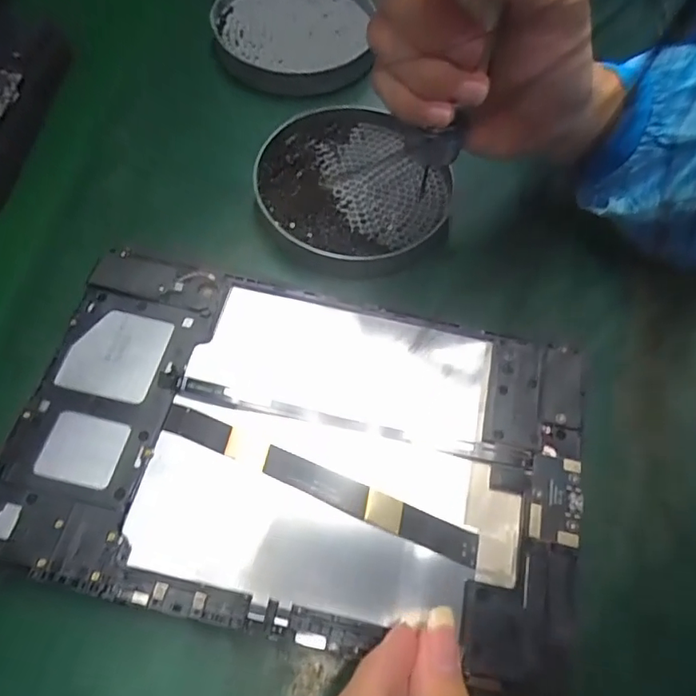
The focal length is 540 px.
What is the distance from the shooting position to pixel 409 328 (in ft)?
0.879

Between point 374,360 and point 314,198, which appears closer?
point 374,360

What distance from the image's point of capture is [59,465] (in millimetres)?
230

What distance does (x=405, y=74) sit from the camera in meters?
0.215

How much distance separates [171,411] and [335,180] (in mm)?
171

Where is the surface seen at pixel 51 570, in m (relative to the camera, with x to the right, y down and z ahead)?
(-0.114, 0.086, 0.211)

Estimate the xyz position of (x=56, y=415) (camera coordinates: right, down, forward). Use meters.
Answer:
(-0.127, 0.029, 0.239)

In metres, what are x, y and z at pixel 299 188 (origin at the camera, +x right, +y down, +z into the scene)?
(-0.029, -0.094, 0.322)

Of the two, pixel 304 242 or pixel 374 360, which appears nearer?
pixel 374 360

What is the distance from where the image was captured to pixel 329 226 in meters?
0.308

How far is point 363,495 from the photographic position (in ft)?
0.754

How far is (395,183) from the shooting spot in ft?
1.086

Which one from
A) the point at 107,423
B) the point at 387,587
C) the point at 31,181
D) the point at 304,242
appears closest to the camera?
the point at 387,587

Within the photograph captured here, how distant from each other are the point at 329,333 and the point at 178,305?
7.5cm

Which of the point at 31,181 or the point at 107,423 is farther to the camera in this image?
the point at 31,181

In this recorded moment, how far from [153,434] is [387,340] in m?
0.115

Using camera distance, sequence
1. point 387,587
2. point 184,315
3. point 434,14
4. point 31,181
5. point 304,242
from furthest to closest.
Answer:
1. point 31,181
2. point 304,242
3. point 184,315
4. point 387,587
5. point 434,14

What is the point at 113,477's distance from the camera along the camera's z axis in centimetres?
22.9

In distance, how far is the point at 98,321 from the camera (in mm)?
262

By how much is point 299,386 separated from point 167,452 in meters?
0.064

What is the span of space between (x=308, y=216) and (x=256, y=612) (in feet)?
0.678

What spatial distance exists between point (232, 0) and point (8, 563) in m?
0.402

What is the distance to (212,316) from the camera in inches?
10.40
